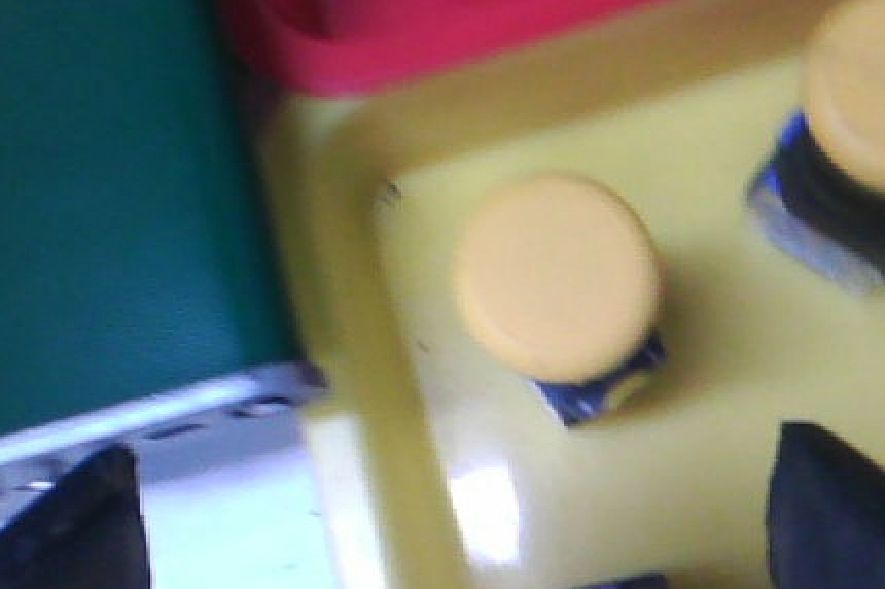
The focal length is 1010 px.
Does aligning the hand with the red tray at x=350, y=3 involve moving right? no
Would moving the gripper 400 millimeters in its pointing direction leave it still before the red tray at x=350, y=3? no
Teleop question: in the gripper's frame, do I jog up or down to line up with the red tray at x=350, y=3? up
